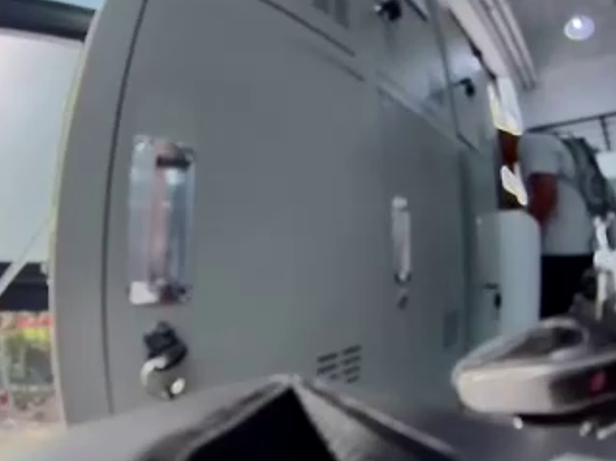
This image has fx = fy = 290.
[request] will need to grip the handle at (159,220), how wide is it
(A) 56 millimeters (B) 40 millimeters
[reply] (B)
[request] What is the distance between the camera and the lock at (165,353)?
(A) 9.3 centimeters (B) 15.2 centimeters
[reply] (B)
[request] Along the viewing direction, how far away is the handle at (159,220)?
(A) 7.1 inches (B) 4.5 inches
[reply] (A)
